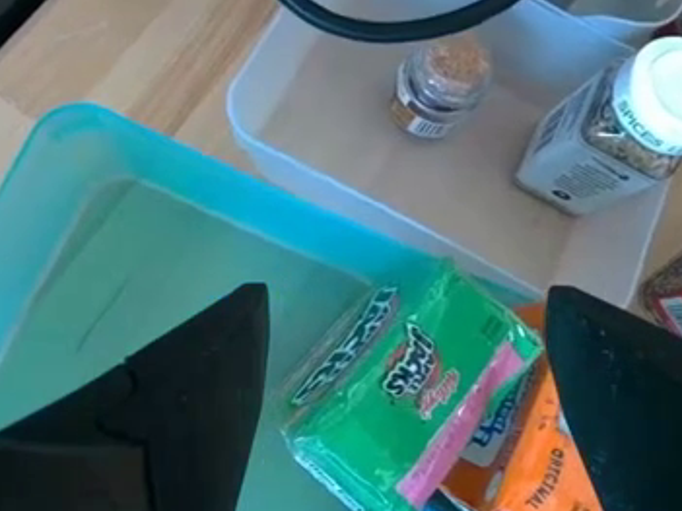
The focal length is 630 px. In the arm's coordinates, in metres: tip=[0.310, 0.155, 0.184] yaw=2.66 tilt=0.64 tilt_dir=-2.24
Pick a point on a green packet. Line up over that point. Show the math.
Green packet: pixel (424, 354)
Going straight down, the gripper lands at: (333, 348)
Gap right in the picture ≈ 0.020 m
Gap up in the picture ≈ -0.004 m
Picture right, in the arm's axes = (cos(yaw), sin(yaw)) = (cos(2.66), sin(2.66)) = (-0.886, 0.463)
Picture up, in the arm's axes = (-sin(yaw), cos(yaw)) = (-0.463, -0.886)
Move = gap right × picture right + gap up × picture up = 0.020 × (-0.886, 0.463) + (-0.004) × (-0.463, -0.886) = (-0.016, 0.013) m
Target = tip + move = (0.310, 0.155) + (-0.016, 0.013) = (0.294, 0.168) m
Length of the move = √((-0.016)² + 0.013²) = 0.021 m
Lined up to begin with (within 0.02 m)? 0.021 ≥ 0.02, so no
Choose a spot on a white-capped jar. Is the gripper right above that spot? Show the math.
White-capped jar: pixel (649, 113)
Going straight down, the gripper lands at: (333, 348)
Gap right in the picture ≈ 0.112 m
Gap up in the picture ≈ 0.083 m
Picture right, in the arm's axes = (cos(yaw), sin(yaw)) = (cos(2.66), sin(2.66)) = (-0.886, 0.463)
Picture up, in the arm's axes = (-sin(yaw), cos(yaw)) = (-0.463, -0.886)
Move = gap right × picture right + gap up × picture up = 0.112 × (-0.886, 0.463) + 0.083 × (-0.463, -0.886) = (-0.138, -0.022) m
Target = tip + move = (0.310, 0.155) + (-0.138, -0.022) = (0.172, 0.133) m
Length of the move = √((-0.138)² + (-0.022)²) = 0.140 m
Lined up (within 0.02 m)? 0.140 ≥ 0.02, so no
